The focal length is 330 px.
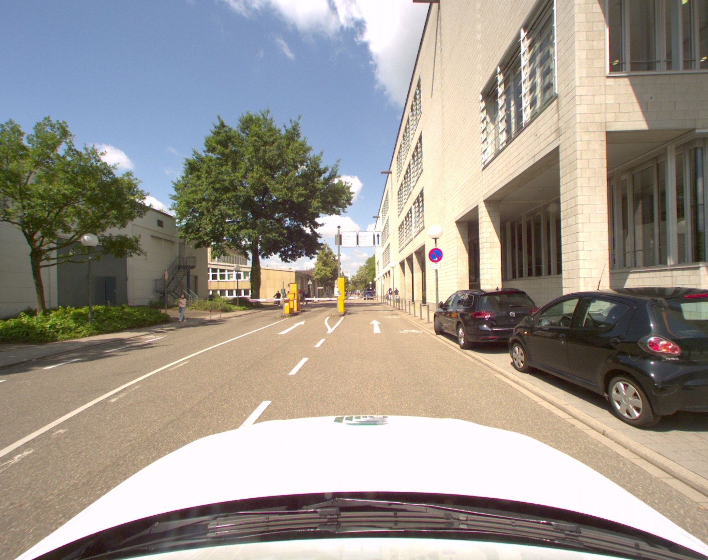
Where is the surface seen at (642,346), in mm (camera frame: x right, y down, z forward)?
(3076, 704, 3473)

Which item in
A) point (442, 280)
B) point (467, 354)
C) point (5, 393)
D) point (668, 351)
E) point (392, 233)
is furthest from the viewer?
point (392, 233)

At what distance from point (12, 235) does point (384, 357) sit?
20623mm

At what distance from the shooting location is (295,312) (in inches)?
882

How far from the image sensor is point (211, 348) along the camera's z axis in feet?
30.0

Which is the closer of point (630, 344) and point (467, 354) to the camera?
point (630, 344)

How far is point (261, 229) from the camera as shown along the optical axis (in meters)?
28.0

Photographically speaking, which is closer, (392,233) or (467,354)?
(467,354)

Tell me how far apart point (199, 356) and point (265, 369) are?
253cm

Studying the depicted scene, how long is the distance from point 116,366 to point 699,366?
9663mm

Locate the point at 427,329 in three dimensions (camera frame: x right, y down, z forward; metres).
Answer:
(2.81, 1.87, 12.48)

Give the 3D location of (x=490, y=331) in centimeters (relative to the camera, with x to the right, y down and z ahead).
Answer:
(295, 110, 705)

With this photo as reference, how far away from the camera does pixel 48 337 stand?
11190 millimetres

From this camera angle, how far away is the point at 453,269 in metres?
17.1

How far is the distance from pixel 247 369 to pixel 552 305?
5.61 meters

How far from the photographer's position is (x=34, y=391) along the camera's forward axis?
17.9 ft

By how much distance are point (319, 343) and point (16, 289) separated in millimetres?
17708

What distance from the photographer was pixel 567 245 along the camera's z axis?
7.68m

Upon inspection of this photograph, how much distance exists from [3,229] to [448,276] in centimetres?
2251

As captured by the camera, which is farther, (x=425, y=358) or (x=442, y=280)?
(x=442, y=280)

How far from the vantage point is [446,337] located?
10.3 meters

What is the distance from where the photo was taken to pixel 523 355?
575 centimetres

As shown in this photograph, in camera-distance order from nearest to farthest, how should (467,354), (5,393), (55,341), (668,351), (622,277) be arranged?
(668,351) → (5,393) → (467,354) → (622,277) → (55,341)
